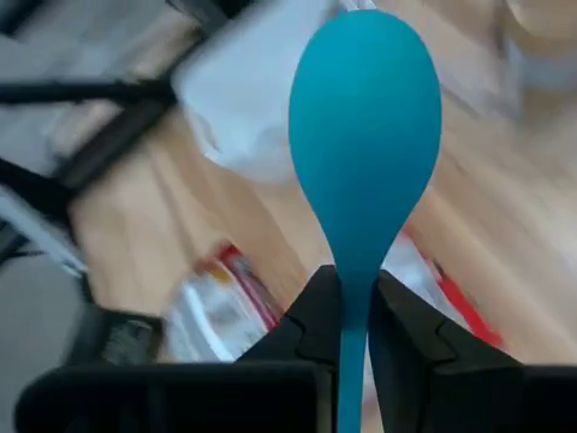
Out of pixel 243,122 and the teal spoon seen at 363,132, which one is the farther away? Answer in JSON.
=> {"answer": "pixel 243,122"}
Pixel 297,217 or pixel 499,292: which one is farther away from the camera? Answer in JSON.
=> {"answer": "pixel 297,217"}
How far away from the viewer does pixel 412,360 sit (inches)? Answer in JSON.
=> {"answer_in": 2.5}
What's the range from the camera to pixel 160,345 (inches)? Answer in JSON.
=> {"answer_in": 16.0}
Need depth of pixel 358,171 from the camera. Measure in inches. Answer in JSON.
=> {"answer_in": 3.5}
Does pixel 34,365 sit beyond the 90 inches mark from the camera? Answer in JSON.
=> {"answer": false}
